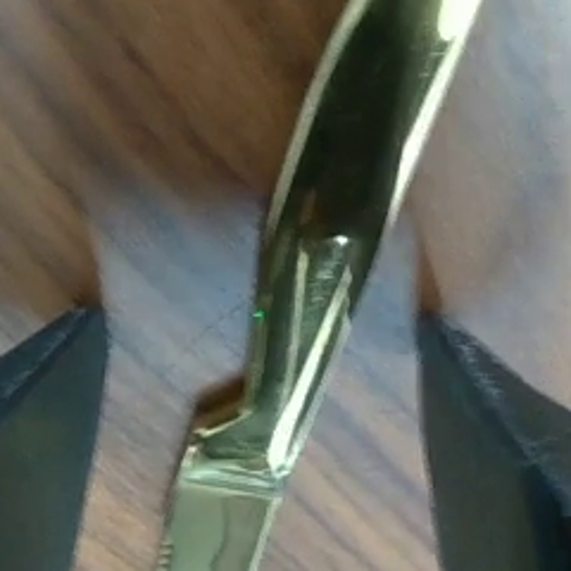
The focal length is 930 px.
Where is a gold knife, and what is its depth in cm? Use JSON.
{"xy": [403, 29], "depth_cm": 11.6}
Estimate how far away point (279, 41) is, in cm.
12.3
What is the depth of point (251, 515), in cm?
17.2
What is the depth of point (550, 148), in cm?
13.3
